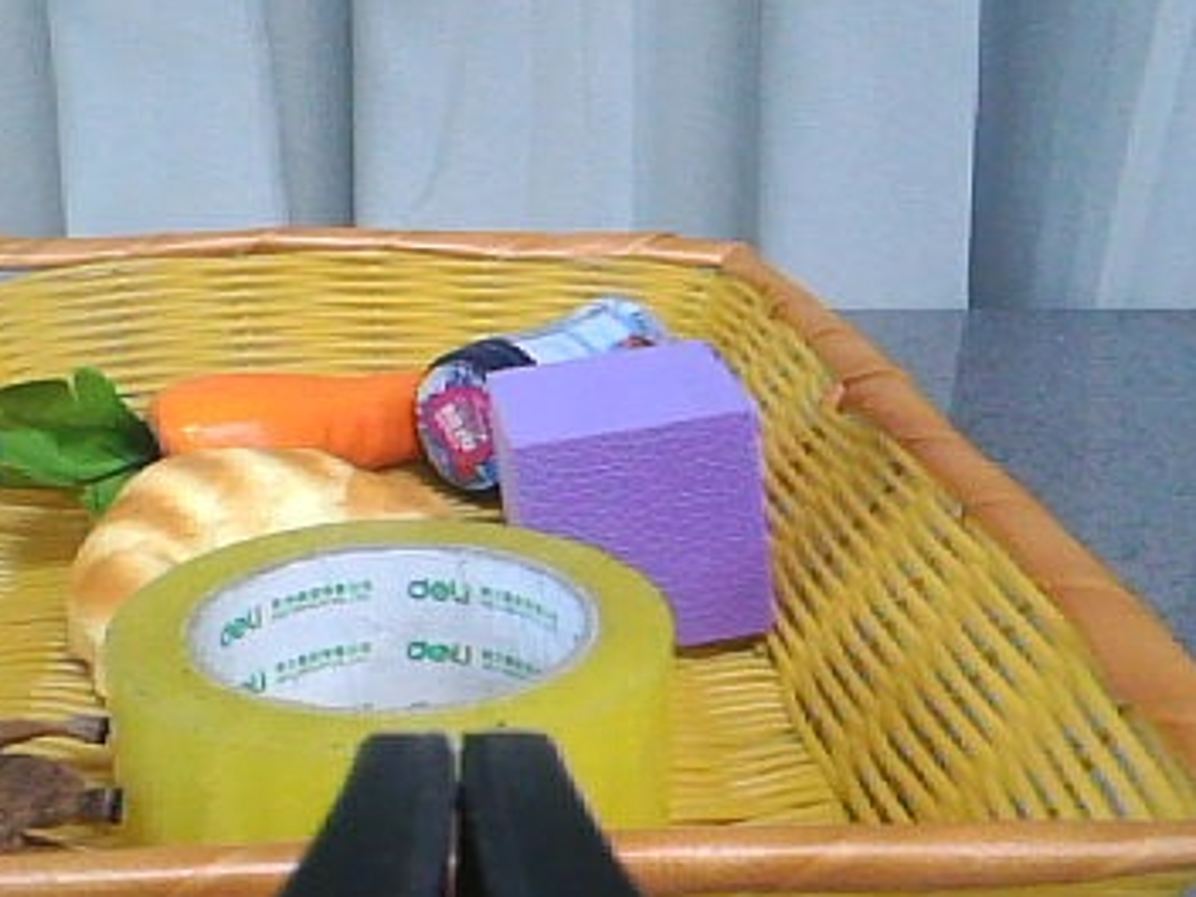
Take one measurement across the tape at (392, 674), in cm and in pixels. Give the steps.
Real size ≈ 10.2 cm
Edge pixels: (107, 690), (674, 667)
Size in pixels = √((674 - 107)² + (690 - 667)²) = 567 px
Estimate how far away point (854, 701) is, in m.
0.367
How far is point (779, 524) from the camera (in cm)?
44.2
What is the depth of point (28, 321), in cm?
55.4
